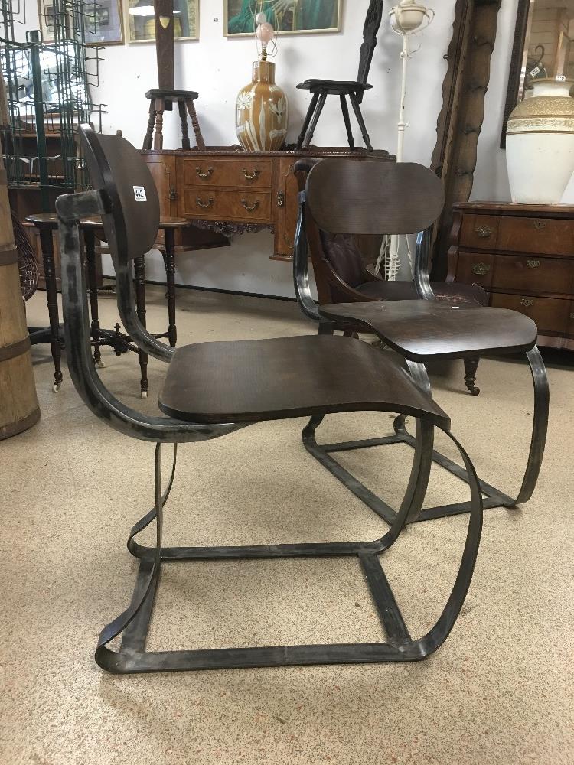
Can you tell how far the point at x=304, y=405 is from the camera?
1.0 metres

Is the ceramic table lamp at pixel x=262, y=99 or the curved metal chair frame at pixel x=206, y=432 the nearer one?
The curved metal chair frame

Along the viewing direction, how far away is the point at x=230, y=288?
3.8 metres

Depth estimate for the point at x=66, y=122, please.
3.8 metres

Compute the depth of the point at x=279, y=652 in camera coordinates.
1.2 metres

